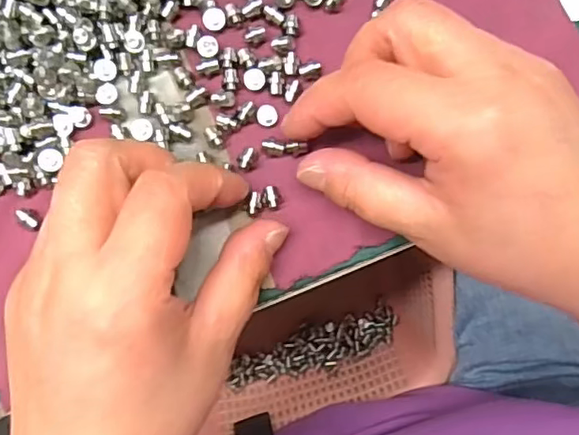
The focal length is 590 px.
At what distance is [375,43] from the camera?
198 millimetres

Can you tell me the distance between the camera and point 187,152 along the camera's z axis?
0.775 feet

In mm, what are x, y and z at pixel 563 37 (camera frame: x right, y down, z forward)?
(111, -73, 231)

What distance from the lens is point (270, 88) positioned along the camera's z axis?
0.233 m

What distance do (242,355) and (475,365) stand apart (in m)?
0.183

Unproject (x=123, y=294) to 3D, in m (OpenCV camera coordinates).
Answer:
(-0.048, 0.023, 0.177)

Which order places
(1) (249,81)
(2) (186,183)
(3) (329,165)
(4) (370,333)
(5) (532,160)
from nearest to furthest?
1. (5) (532,160)
2. (2) (186,183)
3. (3) (329,165)
4. (1) (249,81)
5. (4) (370,333)

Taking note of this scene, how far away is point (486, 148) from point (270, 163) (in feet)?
0.304

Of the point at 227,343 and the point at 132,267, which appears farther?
the point at 227,343

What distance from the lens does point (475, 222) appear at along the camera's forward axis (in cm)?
18.2

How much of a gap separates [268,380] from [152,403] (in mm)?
291

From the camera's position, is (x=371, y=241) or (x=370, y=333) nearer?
(x=371, y=241)

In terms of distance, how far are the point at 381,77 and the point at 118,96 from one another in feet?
0.358

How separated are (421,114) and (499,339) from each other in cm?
24.5

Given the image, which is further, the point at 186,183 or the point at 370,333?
the point at 370,333

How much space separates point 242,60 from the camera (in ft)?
0.765

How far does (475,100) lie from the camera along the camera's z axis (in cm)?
16.9

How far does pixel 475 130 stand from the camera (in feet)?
0.553

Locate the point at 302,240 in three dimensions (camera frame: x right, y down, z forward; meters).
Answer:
(0.005, 0.009, 0.233)

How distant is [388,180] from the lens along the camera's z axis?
203 millimetres

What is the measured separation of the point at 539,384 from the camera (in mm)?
369

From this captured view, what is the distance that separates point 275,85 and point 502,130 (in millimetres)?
97

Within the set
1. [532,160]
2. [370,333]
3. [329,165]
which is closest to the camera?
[532,160]
